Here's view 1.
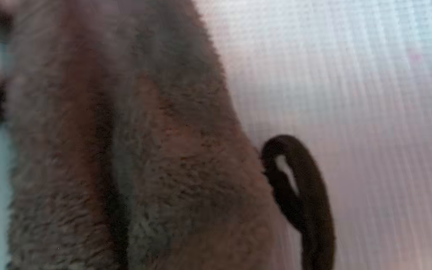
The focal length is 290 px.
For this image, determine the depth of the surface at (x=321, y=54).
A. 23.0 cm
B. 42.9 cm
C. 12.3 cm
C
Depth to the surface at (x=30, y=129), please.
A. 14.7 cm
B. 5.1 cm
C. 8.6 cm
C
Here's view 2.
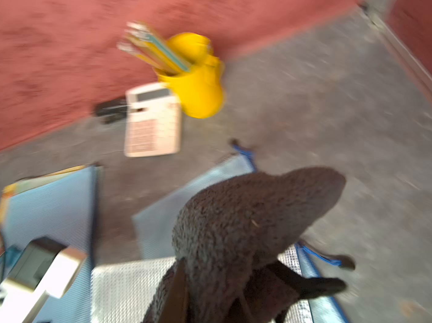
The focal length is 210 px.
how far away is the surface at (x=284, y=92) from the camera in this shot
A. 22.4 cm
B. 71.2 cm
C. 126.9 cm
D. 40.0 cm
D
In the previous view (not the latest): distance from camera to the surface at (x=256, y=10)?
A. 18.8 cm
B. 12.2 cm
B
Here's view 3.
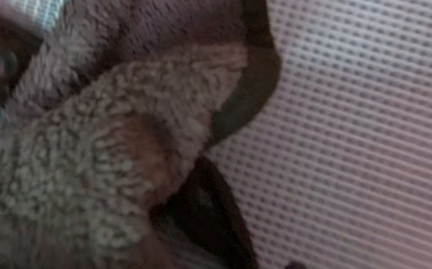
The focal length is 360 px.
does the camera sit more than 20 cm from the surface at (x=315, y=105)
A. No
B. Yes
A
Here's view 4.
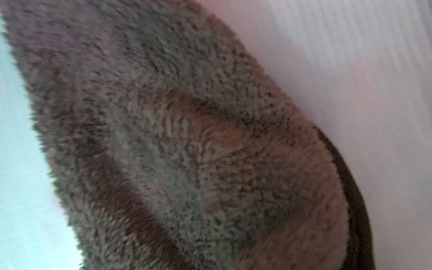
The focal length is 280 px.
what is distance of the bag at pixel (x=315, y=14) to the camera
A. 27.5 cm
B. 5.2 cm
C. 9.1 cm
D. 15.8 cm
C
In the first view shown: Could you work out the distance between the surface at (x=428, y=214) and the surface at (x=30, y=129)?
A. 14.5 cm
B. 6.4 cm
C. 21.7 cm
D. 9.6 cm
A
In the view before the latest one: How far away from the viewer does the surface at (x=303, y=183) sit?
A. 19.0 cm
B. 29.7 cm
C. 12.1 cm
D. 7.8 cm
C
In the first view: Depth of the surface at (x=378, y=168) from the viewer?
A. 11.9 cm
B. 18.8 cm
A
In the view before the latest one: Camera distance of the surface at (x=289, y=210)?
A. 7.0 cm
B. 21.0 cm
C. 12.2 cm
C
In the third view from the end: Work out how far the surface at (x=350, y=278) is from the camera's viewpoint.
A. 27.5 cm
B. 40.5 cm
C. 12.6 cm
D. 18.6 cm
A
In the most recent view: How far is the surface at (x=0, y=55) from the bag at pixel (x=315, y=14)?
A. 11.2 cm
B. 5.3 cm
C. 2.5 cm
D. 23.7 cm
A
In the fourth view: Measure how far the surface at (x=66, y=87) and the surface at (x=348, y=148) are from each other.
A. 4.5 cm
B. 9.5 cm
B
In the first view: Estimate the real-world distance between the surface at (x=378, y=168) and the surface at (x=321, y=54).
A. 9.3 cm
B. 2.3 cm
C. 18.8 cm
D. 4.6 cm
D
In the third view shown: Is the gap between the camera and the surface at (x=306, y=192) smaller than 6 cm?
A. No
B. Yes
A
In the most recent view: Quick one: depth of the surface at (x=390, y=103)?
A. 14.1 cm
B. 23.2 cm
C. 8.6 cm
C
